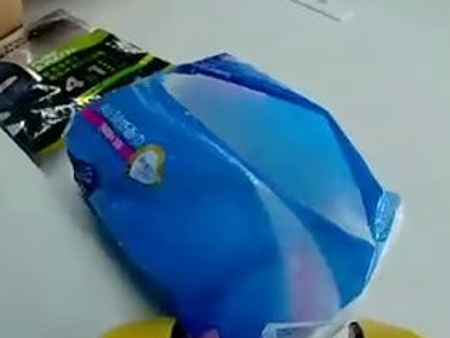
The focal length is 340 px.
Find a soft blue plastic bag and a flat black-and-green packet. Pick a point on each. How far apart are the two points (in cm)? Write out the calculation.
Soft blue plastic bag: pixel (222, 197), depth ~ 10.0 cm
Flat black-and-green packet: pixel (53, 78), depth ~ 20.2 cm
Offset in the image plane ~ 15.5 cm
Depth offset = 20.2 - 10.0 = 10.2 cm
Straight-line distance = sqrt(offset in the image plane**2 + depth offset**2) = sqrt(15.5**2 + 10.2**2) = 18.6 cm
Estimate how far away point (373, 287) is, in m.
0.158
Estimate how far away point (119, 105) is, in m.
0.121
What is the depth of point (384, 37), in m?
0.375
